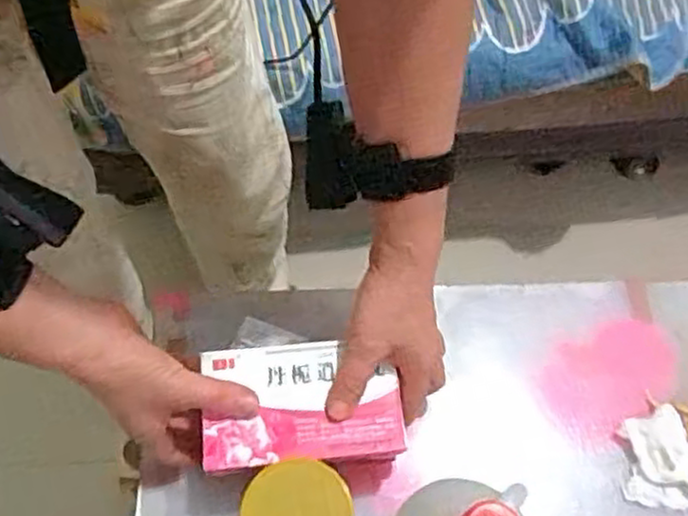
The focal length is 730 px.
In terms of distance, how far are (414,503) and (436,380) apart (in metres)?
0.119

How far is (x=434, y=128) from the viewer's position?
419 mm

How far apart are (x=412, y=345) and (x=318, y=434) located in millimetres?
90

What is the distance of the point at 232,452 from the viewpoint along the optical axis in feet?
1.592

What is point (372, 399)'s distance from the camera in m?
0.510

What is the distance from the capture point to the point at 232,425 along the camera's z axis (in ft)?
1.612

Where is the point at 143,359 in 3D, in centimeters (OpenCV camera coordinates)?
(-12.5, 6.4, 45.8)

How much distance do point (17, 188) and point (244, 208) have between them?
35.4cm

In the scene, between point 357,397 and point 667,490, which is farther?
point 667,490

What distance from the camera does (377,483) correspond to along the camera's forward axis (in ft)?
1.846

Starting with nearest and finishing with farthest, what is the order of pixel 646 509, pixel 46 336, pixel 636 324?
pixel 46 336, pixel 646 509, pixel 636 324

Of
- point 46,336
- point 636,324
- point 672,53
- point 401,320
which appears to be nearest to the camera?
point 46,336

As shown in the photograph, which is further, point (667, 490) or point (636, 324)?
point (636, 324)

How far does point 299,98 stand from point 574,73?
0.323 meters

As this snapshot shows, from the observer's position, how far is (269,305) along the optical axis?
62.6 cm

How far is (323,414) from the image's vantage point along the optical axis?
1.642 ft

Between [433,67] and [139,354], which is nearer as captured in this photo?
[433,67]

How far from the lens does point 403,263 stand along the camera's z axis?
1.510ft

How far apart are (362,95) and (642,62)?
20.15 inches

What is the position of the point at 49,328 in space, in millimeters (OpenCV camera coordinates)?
(-171, 41, 428)

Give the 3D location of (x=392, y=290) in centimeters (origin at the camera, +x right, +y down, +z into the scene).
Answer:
(3.1, 2.1, 46.6)

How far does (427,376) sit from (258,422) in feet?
0.404

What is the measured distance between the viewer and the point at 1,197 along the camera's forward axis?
417mm
